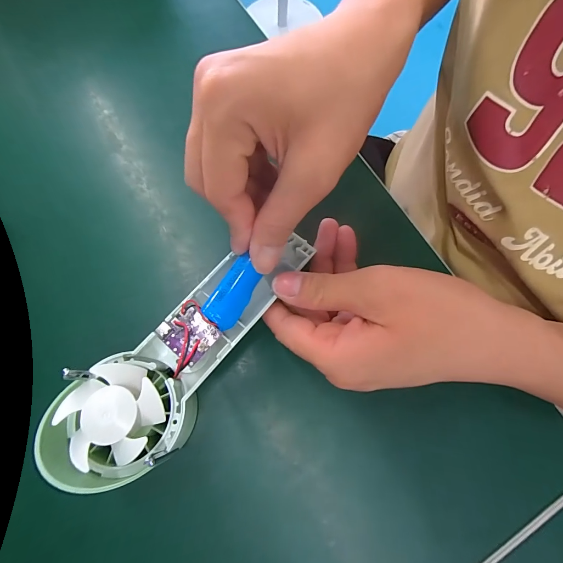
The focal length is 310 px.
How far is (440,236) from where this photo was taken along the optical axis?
250 millimetres

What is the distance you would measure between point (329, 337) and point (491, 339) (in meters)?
0.074

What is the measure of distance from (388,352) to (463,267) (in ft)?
0.477

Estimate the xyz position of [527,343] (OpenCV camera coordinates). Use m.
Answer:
(0.114, 0.029, 0.146)

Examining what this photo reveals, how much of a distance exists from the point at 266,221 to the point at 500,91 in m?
0.134

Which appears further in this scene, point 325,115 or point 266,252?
point 266,252

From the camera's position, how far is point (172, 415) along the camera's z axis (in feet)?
0.544

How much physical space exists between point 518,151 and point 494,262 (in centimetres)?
8.6

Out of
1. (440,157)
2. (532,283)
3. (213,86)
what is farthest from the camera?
(440,157)

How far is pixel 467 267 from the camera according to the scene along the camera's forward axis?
9.69 inches

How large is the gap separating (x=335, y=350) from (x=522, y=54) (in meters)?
0.166

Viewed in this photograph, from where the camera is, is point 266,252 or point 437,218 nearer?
point 266,252

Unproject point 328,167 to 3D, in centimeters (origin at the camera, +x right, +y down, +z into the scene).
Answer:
(2.2, -5.2, 14.5)

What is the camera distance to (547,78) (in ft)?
0.511

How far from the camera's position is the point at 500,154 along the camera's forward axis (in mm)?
174

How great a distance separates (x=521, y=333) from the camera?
0.147 m

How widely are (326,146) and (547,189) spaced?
0.144 metres

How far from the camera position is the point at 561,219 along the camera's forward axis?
0.630 feet

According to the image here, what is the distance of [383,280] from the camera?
0.502ft

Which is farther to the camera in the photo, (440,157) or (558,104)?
(440,157)

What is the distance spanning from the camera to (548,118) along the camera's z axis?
16.6cm

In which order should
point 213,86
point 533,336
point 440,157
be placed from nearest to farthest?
point 213,86 → point 533,336 → point 440,157

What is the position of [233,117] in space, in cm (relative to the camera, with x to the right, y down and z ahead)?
(-1.9, -6.5, 12.6)
